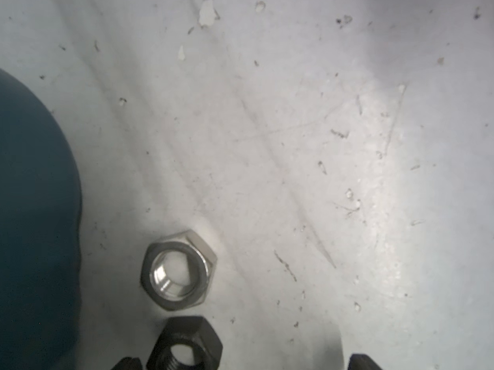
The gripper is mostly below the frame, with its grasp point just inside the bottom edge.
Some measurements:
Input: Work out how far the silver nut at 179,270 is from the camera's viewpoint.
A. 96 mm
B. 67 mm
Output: A
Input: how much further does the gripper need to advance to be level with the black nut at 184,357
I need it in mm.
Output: 5 mm
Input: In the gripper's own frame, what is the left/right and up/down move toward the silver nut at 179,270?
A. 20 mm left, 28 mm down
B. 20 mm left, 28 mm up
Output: B
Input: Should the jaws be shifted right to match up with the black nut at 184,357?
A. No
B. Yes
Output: A
